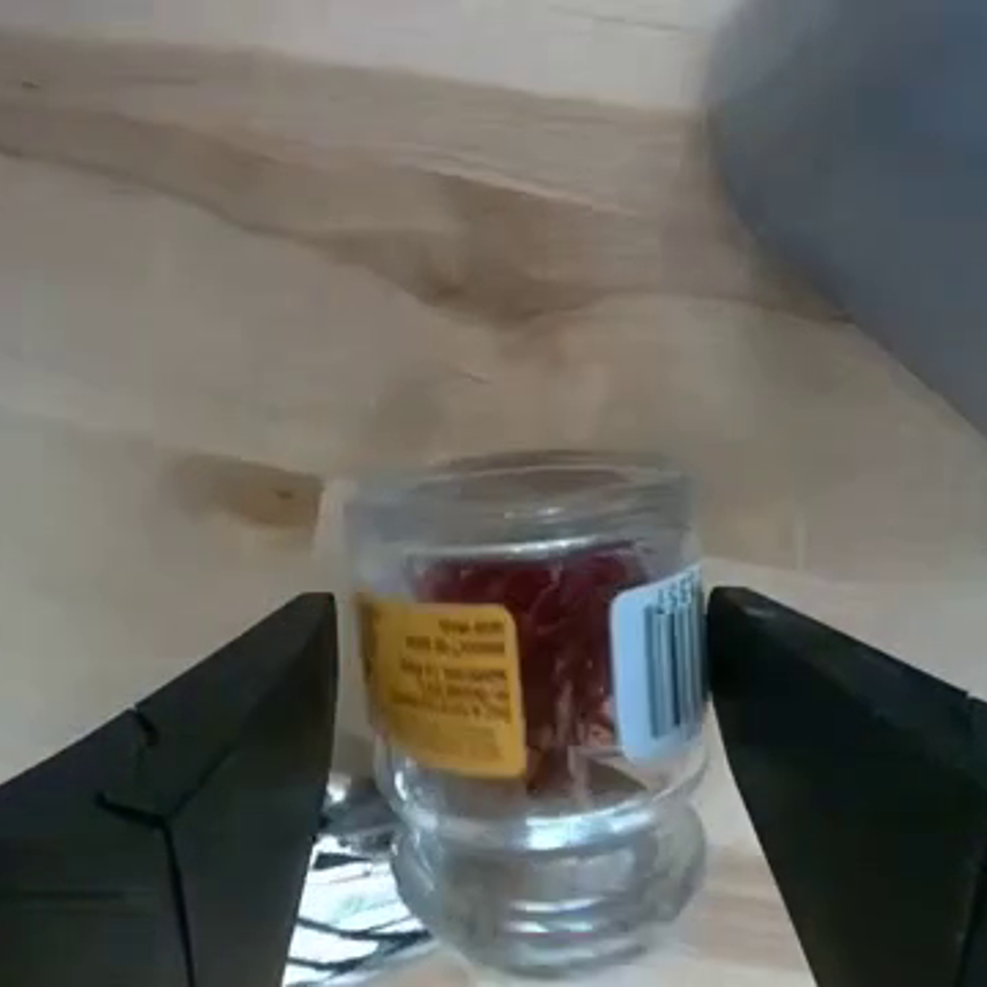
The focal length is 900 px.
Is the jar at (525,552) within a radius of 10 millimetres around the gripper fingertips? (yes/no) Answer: no
